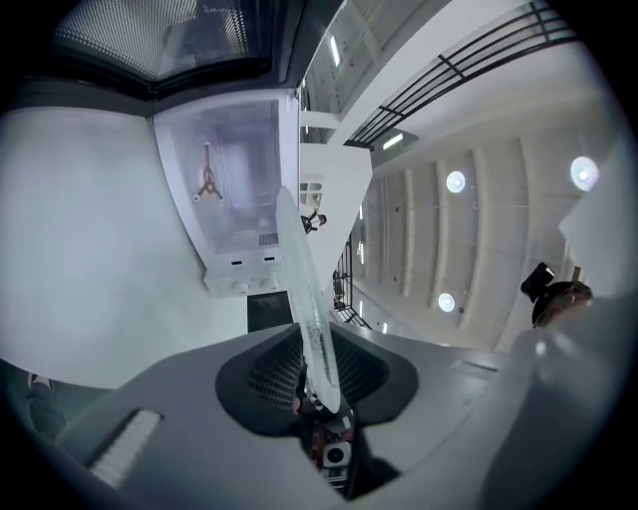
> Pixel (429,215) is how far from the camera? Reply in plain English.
The depth of pixel (429,215) is 4.15 meters.
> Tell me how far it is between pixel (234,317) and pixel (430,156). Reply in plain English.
From pixel (234,317) to pixel (430,156) it is 5.81 meters.
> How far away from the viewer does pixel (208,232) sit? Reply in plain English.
The camera sees pixel (208,232) at a depth of 0.29 meters.
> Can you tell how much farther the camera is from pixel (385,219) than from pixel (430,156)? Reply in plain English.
The difference in camera distance, pixel (385,219) minus pixel (430,156), is 2.36 meters.
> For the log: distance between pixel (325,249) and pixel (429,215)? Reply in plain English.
Pixel (325,249) and pixel (429,215) sit about 3.67 meters from each other.
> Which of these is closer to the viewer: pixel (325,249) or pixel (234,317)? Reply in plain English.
Comparing pixel (325,249) with pixel (234,317), the nearer to the camera is pixel (234,317).
